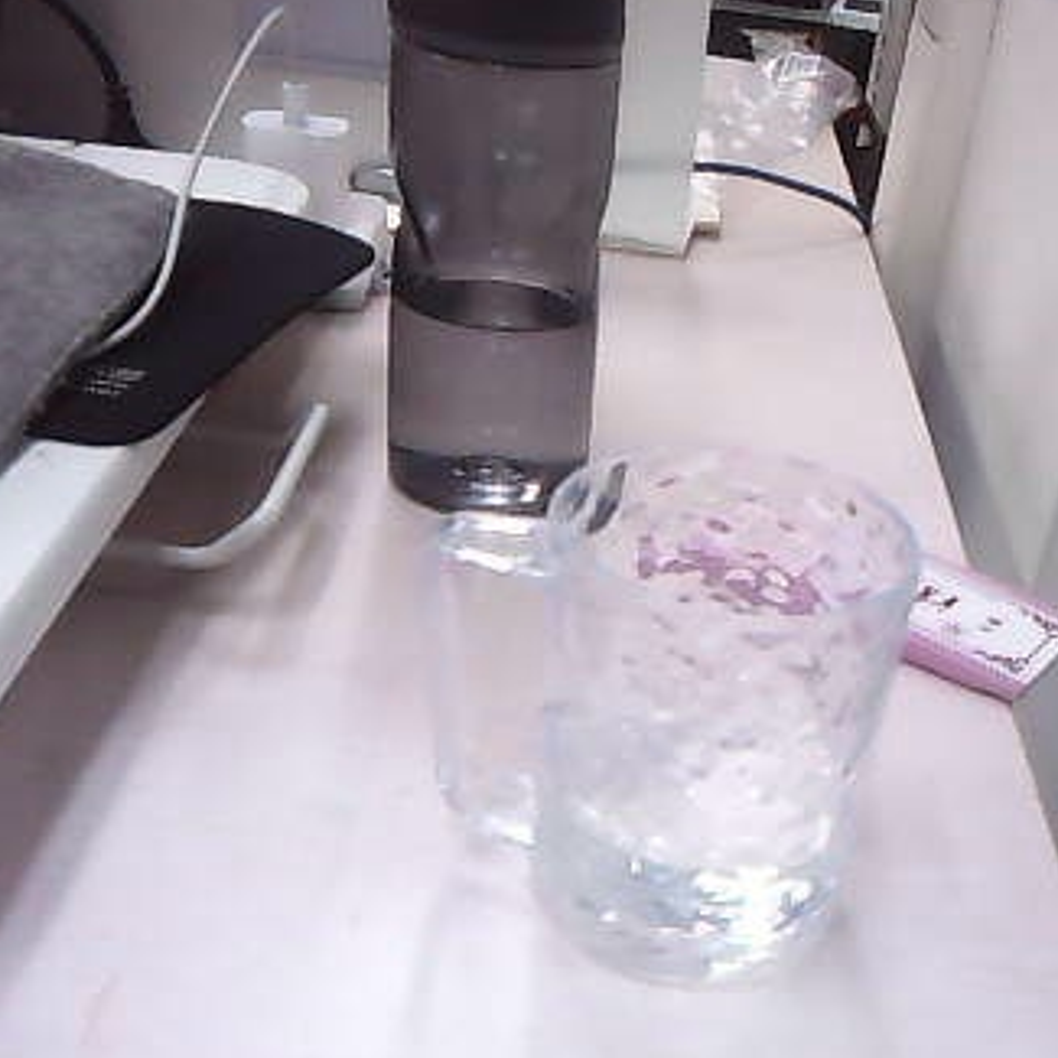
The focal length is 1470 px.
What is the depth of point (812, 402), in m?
0.628
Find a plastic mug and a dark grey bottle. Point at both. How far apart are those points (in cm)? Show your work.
Plastic mug: at (665, 655), depth ≈ 28.2 cm
Dark grey bottle: at (506, 1), depth ≈ 41.8 cm
Gap in the image plane ≈ 19.0 cm
Depth gap = 41.8 - 28.2 = 13.6 cm
Straight-line distance = √(gap in the image plane² + depth gap²) = √(19.0² + 13.6²) = 23.4 cm
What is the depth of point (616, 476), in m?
0.316
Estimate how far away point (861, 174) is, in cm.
102.2
